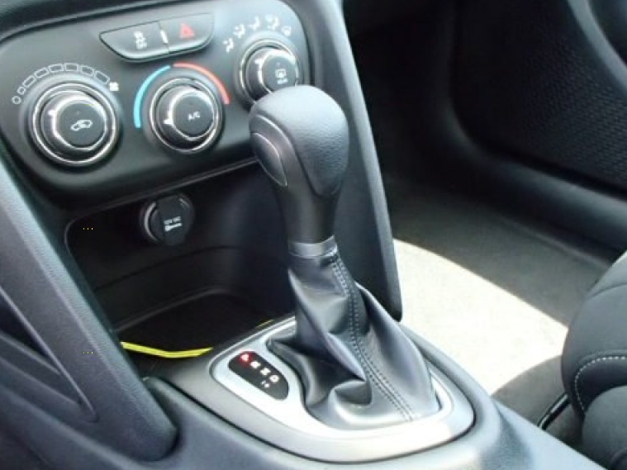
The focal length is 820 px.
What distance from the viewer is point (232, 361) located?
0.72 m

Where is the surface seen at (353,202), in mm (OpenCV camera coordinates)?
(43, -34, 858)

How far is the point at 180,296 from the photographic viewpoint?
899 millimetres

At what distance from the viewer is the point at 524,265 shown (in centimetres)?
147

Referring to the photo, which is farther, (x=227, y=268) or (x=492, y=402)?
(x=227, y=268)

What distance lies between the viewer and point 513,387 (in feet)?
3.87

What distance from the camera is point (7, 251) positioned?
607mm

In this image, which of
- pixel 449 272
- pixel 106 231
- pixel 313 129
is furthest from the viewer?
pixel 449 272

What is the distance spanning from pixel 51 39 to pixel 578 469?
0.54m

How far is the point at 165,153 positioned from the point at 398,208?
100cm

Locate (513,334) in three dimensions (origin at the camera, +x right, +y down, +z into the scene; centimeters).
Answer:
(32, 16, 128)

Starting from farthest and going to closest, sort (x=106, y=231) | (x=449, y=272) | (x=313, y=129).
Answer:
1. (x=449, y=272)
2. (x=106, y=231)
3. (x=313, y=129)

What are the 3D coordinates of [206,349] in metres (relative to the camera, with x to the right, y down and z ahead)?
(-0.11, 0.12, 0.84)

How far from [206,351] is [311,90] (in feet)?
0.86

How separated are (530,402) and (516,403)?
0.02 metres

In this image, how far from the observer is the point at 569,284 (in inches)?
56.1

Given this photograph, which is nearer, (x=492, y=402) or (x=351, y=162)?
(x=492, y=402)

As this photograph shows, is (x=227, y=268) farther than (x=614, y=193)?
No

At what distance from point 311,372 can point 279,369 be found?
0.03 meters

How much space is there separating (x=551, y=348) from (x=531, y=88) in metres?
0.52

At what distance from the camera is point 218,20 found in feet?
2.42

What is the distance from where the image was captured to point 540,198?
1567 millimetres

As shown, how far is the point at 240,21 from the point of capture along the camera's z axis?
755mm
